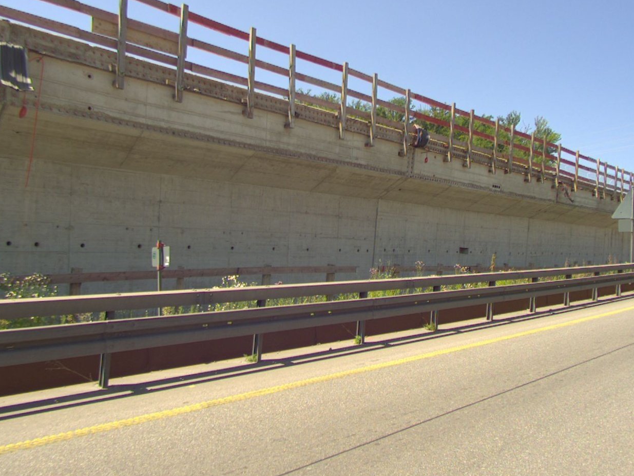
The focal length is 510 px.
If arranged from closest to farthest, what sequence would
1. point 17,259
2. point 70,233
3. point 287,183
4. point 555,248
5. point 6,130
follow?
point 6,130, point 17,259, point 70,233, point 287,183, point 555,248

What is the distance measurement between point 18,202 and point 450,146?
11.5 m

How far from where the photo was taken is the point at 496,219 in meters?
19.8

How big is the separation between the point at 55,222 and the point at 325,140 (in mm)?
6033

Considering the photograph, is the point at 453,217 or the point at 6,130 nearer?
the point at 6,130

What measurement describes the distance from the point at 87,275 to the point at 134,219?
7.48ft

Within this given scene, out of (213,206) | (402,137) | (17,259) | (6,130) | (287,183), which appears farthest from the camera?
(402,137)

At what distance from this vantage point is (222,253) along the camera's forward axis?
443 inches

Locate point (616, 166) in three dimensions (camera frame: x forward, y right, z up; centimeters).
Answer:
(2553, 1437, 329)

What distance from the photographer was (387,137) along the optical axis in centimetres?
1340

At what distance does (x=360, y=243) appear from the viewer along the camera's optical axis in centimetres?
1442

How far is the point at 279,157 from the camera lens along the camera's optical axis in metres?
11.1

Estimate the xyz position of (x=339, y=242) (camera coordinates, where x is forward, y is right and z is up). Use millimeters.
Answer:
(13831, 601, -124)

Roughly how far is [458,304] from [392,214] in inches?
255

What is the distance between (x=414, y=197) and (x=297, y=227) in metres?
4.68

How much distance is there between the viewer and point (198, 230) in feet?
35.5

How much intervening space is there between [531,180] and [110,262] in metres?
15.6

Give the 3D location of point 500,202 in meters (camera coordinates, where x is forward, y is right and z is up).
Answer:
(18.93, 6.61, 1.23)

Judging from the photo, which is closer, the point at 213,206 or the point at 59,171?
the point at 59,171

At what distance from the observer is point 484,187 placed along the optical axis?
17108 mm

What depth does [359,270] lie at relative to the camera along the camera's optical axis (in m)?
14.5

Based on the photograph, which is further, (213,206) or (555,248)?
(555,248)

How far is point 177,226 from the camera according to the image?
1047 centimetres
